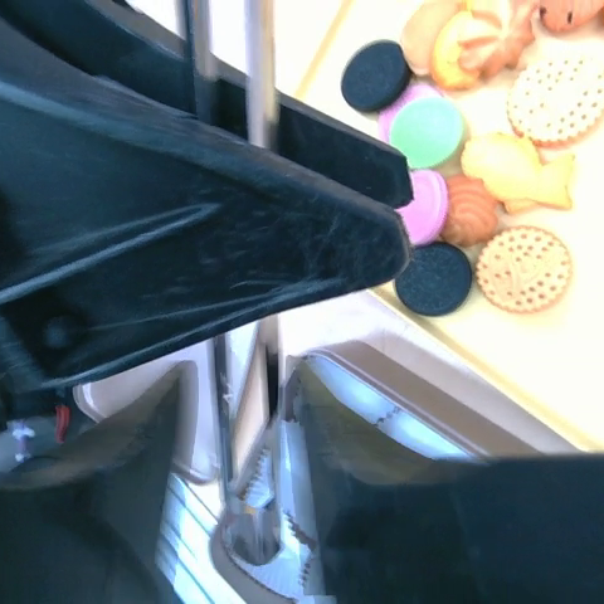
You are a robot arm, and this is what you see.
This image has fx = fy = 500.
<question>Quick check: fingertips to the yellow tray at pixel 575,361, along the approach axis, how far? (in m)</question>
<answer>0.068 metres</answer>
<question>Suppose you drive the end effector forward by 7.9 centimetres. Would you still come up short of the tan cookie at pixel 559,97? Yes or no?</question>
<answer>yes</answer>
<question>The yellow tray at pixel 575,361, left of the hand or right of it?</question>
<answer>right</answer>
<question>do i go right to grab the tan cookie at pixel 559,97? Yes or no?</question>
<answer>yes</answer>
